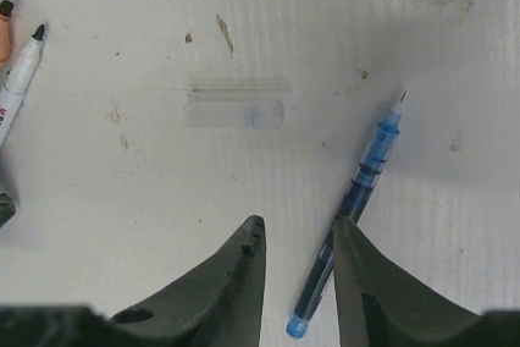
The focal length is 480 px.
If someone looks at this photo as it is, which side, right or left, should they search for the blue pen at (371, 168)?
right
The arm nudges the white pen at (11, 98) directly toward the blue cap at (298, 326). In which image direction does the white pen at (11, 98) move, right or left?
right
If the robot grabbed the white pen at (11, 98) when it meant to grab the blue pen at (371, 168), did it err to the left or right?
left
